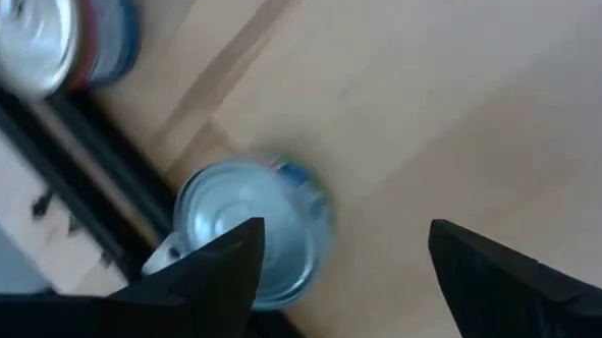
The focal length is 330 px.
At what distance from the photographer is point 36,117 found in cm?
23.8

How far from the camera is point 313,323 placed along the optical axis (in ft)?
0.700

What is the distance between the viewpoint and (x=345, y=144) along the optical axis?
0.575ft

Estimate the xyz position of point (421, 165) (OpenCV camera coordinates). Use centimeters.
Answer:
(6.1, -0.2, 16.5)

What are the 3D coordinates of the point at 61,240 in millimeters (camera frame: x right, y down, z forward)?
(-205, 61, 282)

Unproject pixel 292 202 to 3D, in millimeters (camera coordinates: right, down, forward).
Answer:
(-4, 16, 162)

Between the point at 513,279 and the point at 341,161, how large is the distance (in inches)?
4.59

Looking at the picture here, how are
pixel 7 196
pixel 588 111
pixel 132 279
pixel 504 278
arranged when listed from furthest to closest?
pixel 7 196 → pixel 132 279 → pixel 588 111 → pixel 504 278

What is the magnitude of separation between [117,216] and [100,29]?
0.123m

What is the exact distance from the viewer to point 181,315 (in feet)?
0.206

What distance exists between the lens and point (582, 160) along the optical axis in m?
0.140

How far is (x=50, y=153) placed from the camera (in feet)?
0.764

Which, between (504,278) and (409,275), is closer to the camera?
(504,278)

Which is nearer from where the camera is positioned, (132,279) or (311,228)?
(311,228)

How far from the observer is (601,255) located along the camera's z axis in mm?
146

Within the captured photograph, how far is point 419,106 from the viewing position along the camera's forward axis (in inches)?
6.22

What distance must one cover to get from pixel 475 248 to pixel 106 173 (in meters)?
0.219

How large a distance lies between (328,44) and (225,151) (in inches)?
3.42

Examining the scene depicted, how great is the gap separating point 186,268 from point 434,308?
0.161 m

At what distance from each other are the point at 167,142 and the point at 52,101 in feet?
0.267

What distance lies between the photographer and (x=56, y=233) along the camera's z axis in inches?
11.10

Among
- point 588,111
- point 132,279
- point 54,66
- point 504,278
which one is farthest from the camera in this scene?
point 132,279
